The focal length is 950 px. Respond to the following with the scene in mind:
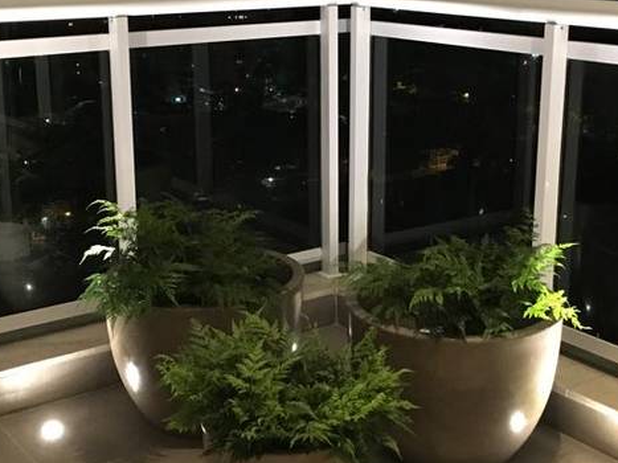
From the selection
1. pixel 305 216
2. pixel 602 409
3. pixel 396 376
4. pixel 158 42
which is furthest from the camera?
pixel 305 216

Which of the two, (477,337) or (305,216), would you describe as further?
(305,216)

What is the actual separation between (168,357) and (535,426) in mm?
1103

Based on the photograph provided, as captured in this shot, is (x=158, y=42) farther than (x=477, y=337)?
Yes

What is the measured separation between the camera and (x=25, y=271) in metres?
3.54

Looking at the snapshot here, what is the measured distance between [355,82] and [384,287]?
50.8 inches

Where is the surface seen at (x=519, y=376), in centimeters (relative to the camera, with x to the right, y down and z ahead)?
(56, 38, 253)

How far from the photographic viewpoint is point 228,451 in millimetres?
2195

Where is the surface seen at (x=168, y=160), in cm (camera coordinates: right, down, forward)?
(-53, -27, 359)

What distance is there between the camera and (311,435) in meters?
2.11

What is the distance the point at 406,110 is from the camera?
3.92 meters

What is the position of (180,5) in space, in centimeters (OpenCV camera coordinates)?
(-44, -77, 320)

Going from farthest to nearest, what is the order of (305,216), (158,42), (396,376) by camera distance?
1. (305,216)
2. (158,42)
3. (396,376)

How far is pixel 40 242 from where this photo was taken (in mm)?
3656

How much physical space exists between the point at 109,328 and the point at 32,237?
1015 millimetres

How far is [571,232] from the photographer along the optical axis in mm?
3189

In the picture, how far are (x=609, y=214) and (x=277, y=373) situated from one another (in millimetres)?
1568

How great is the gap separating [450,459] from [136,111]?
1.61m

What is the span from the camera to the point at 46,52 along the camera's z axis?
3112mm

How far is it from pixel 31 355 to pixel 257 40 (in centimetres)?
140

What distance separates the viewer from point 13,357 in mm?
3124

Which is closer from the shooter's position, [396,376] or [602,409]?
[396,376]

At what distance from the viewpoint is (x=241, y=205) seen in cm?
364
